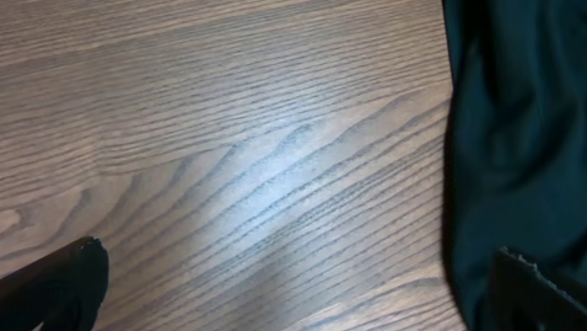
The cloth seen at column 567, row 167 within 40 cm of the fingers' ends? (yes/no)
yes
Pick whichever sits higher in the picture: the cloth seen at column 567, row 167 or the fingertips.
the cloth seen at column 567, row 167
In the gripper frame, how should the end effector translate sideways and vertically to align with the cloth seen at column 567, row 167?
20.9 cm right, 9.8 cm down
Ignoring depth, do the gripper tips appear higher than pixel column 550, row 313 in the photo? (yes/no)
yes
